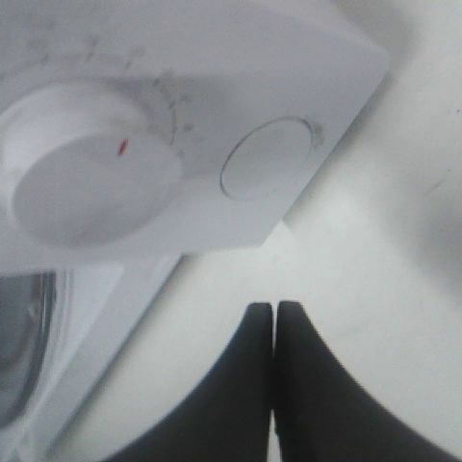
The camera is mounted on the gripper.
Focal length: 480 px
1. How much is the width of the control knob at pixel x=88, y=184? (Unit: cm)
About 3.3cm.
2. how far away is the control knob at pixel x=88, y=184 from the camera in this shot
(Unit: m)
About 0.099m.
